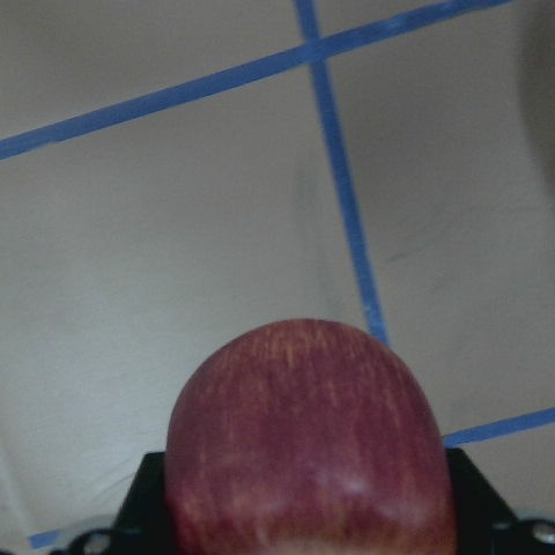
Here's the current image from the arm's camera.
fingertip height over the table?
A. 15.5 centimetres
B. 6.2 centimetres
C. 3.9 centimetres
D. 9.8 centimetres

A.

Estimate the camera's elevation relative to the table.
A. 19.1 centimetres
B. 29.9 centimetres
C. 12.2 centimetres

B.

